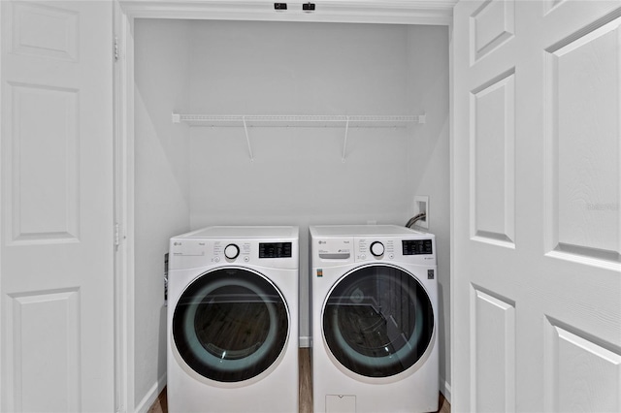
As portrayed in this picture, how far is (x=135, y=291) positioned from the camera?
1572 millimetres

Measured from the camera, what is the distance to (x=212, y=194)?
2.35 m

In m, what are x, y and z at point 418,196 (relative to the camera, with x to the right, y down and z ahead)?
(0.76, -0.07, 2.21)

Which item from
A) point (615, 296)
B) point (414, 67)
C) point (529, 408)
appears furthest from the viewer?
point (414, 67)

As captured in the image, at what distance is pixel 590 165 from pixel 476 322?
2.25 feet

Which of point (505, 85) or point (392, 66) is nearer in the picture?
point (505, 85)

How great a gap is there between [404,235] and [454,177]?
1.56ft

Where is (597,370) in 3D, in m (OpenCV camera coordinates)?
(0.68, 0.39, 0.75)

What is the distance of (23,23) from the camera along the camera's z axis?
113cm

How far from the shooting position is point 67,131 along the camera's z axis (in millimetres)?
1189

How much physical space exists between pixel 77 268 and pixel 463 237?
1.51 m

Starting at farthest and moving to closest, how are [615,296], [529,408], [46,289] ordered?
1. [46,289]
2. [529,408]
3. [615,296]

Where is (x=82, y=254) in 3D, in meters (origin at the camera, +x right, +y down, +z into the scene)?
(-0.88, 0.19, 1.22)

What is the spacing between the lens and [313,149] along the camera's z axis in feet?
7.80

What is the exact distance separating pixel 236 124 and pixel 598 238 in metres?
2.11

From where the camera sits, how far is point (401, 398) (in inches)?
64.5

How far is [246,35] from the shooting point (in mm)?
2342

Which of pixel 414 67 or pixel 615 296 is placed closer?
pixel 615 296

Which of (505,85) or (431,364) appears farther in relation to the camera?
(431,364)

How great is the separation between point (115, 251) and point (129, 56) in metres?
0.88

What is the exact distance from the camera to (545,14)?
0.86 metres

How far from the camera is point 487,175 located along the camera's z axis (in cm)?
111

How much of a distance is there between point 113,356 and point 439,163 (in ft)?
6.25
